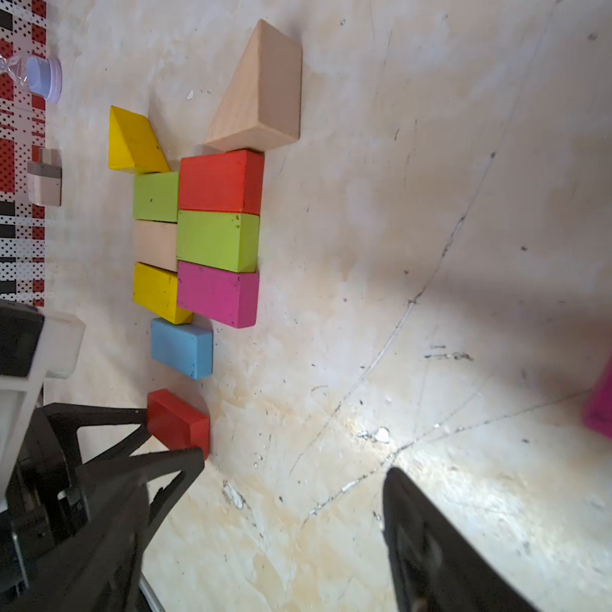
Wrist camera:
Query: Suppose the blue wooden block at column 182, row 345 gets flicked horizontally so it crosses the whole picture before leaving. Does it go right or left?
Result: Right.
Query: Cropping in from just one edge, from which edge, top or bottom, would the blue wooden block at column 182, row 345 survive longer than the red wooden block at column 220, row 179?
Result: Top.
